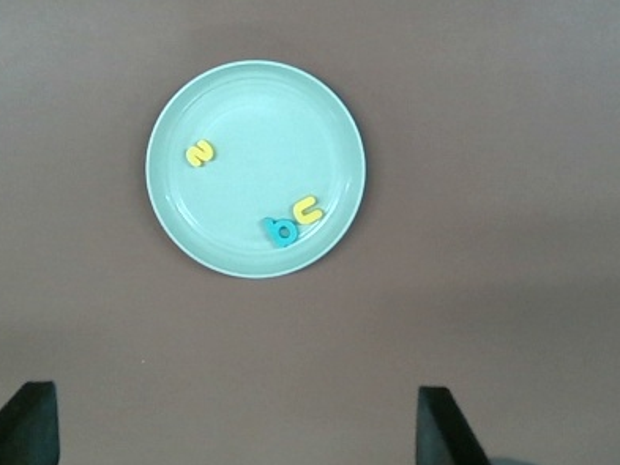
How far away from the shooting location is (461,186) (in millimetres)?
585

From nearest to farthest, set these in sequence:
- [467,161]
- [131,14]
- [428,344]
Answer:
[131,14], [467,161], [428,344]

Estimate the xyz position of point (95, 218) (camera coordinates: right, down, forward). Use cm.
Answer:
(-20.7, -1.4, 58.2)

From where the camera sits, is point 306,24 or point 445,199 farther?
point 445,199

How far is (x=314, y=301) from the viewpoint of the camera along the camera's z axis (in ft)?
1.988

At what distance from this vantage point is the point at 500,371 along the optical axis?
62.7 centimetres

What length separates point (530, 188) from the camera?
1.927 ft

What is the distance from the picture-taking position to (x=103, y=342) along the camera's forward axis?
0.610 m

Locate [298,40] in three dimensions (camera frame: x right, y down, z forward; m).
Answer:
(-0.010, -0.178, 0.551)

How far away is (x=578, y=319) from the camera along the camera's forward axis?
618 mm

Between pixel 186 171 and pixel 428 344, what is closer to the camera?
pixel 186 171

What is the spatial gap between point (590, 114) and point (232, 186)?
0.343m

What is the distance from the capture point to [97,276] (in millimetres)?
595

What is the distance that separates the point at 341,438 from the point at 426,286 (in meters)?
0.180

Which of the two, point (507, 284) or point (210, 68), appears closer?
point (210, 68)

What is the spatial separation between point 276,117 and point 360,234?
0.451ft

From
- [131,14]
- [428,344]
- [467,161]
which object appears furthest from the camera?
[428,344]

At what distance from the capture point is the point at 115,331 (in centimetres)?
60.8

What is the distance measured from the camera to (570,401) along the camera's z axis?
0.637 m

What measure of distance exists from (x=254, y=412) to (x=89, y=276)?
8.42 inches

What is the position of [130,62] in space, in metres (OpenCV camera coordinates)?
(-0.168, -0.159, 0.550)

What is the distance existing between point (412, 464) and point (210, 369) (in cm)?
22.8

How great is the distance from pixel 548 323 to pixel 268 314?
274 mm
